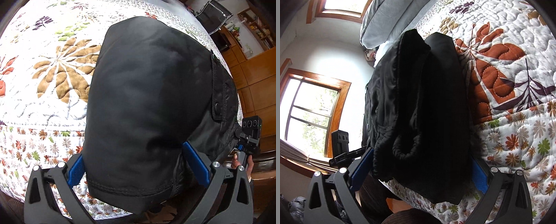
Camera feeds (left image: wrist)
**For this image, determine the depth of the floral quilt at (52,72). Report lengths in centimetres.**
approx. 11.0 cm

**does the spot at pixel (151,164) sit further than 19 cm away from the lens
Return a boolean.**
false

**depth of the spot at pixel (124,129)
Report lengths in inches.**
approx. 3.1 in

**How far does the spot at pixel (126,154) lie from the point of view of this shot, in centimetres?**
approx. 7.5 cm

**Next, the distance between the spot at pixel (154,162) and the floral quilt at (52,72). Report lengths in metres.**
approx. 0.177 m

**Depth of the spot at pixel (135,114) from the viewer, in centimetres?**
approx. 8.0 cm

